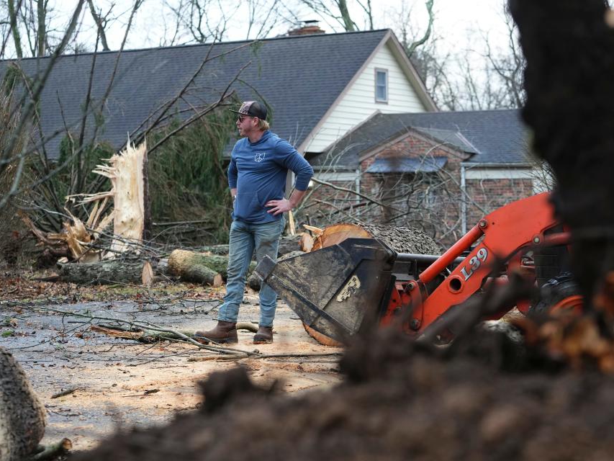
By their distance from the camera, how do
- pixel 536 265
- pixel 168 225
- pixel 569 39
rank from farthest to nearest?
pixel 168 225
pixel 536 265
pixel 569 39

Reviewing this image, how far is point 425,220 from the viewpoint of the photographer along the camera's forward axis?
13834 mm

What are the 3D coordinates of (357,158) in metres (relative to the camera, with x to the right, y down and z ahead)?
(1.57, -2.23, 26.17)

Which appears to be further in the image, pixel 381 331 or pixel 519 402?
pixel 381 331

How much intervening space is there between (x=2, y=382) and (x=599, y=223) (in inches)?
113

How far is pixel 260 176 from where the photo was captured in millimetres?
7711

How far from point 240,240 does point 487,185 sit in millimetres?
17918

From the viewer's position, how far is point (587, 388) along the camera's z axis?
69.3 inches

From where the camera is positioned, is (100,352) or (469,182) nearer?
(100,352)

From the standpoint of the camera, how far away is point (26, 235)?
14.6m

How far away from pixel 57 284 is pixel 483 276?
913 centimetres

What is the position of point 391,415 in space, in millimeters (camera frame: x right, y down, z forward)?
(178, 388, 1763)

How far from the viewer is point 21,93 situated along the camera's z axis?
2038 centimetres

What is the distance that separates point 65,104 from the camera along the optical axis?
96.5 ft

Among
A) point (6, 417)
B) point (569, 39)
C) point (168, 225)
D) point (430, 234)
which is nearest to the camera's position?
point (569, 39)

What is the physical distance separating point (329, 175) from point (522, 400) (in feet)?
77.7

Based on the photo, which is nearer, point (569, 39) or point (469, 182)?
point (569, 39)

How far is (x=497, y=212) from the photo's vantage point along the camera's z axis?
6.19 metres

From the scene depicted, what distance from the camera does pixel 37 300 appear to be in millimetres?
11765

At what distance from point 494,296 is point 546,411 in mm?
447

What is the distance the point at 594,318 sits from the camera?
6.52 feet

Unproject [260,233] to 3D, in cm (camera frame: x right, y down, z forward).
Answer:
(-43, 2, 769)

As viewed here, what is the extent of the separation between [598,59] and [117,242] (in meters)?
13.5
